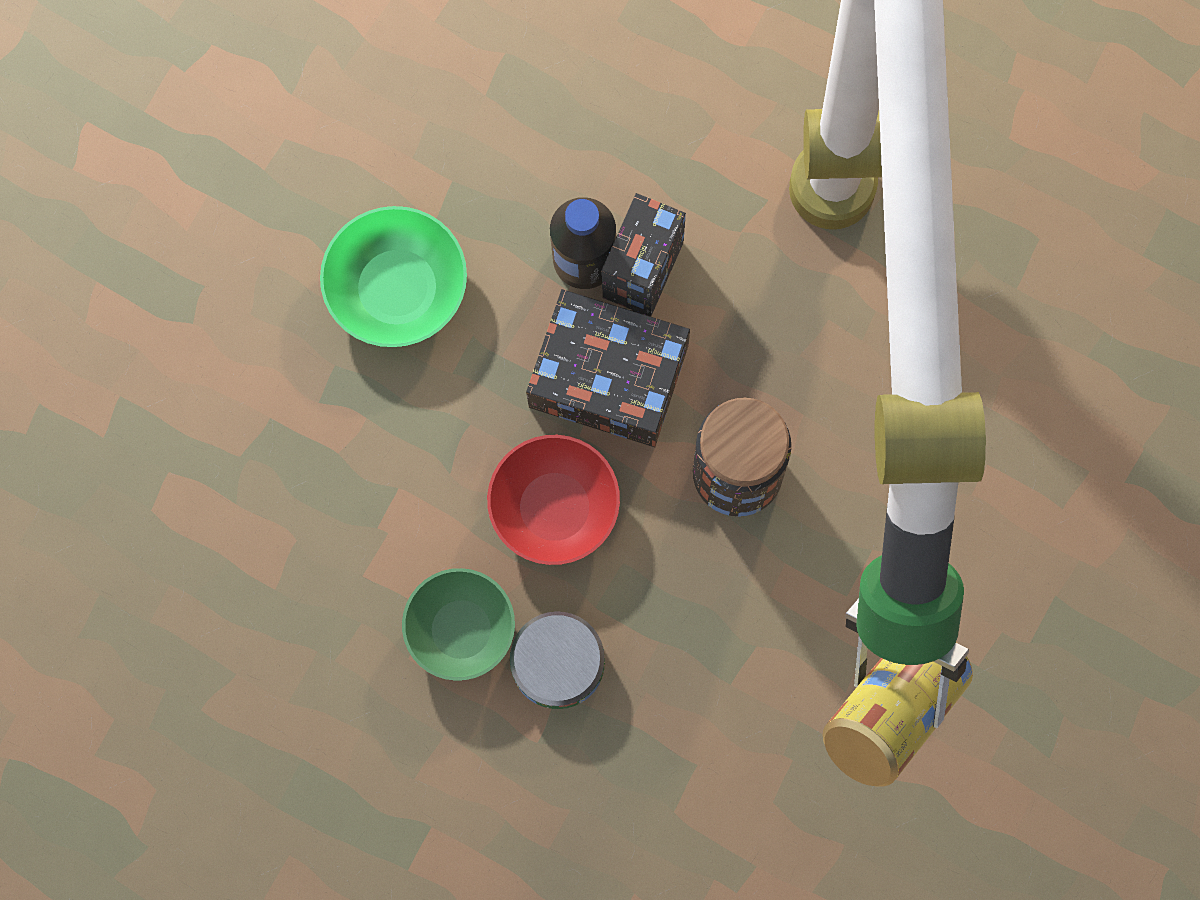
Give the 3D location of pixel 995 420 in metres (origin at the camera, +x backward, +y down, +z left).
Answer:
(-2.119, -0.027, -0.367)

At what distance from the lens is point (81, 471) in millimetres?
2119

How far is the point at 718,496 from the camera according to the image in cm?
203.4

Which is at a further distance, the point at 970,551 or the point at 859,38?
the point at 970,551

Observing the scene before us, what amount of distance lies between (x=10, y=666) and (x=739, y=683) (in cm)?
66.4

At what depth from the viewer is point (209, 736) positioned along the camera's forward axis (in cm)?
206.4

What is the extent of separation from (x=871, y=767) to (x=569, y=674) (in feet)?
1.303

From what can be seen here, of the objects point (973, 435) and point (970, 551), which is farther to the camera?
point (970, 551)

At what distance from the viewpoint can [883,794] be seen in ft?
6.708

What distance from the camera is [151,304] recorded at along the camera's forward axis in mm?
2154

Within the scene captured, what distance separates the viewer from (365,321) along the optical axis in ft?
7.008

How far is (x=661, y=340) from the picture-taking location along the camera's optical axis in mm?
2076

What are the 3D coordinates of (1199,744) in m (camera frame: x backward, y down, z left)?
(-2.051, 0.265, -0.539)

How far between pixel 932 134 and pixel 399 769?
816 millimetres

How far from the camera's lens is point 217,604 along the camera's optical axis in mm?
2090

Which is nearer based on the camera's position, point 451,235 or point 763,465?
point 763,465

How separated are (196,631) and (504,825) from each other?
1.093 ft
